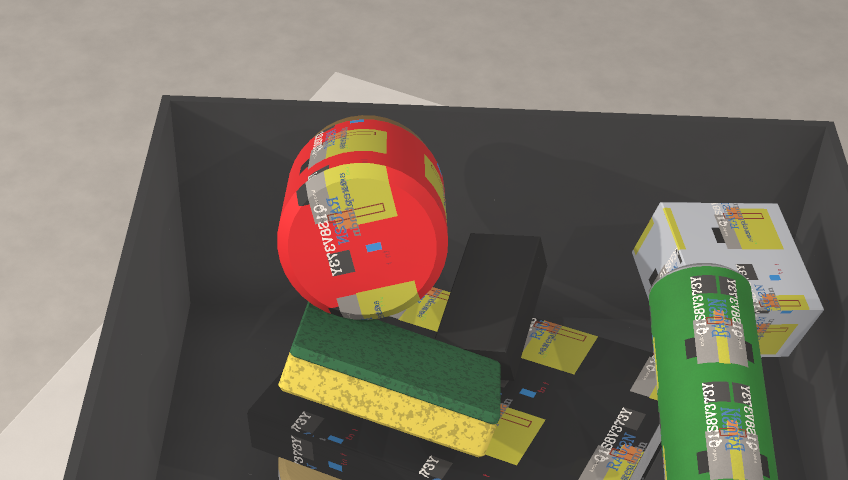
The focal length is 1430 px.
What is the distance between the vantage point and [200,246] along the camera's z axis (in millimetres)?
923

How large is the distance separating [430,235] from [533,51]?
1872 millimetres

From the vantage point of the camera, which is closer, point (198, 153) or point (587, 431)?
point (587, 431)

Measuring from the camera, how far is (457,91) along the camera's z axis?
246.7 centimetres

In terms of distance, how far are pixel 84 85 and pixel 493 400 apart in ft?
6.079

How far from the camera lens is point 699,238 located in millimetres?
806

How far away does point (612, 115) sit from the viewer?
851 mm

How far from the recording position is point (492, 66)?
8.289 feet

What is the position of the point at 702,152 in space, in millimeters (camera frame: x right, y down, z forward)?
(168, -53, 866)

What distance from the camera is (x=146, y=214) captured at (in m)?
0.784

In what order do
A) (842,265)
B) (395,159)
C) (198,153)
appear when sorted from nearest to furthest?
1. (395,159)
2. (842,265)
3. (198,153)

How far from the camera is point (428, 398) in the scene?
2.327 ft

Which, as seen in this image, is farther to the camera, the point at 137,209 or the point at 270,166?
the point at 270,166

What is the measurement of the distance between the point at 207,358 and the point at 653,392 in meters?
0.297

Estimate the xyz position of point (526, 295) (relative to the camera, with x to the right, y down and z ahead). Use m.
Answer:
(0.057, 0.031, 0.802)

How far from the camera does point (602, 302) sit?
951mm

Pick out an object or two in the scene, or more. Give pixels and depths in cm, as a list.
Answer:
- box [495,298]: 79.7 cm
- jar [364,219]: 73.1 cm

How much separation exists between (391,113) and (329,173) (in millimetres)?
135
